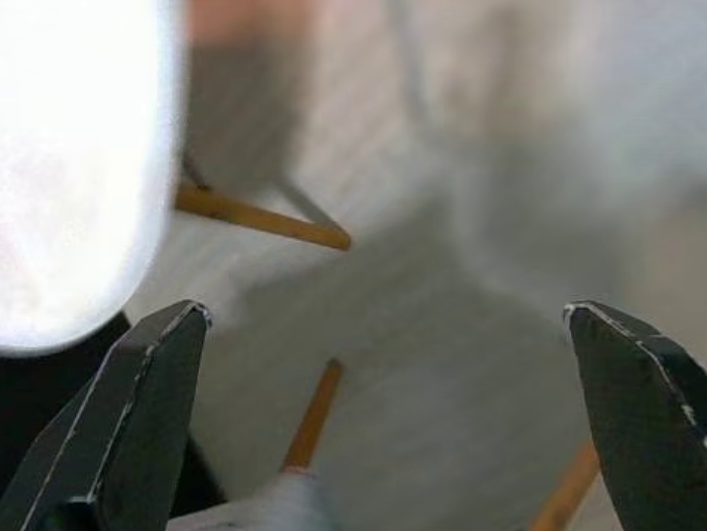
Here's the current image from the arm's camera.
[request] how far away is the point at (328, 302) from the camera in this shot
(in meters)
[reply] 0.830 m
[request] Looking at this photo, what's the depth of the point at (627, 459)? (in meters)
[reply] 0.089 m
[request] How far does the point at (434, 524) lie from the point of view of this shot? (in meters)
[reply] 0.819 m
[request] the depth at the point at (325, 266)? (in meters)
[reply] 0.820 m
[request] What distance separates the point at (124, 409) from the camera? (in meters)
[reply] 0.075 m
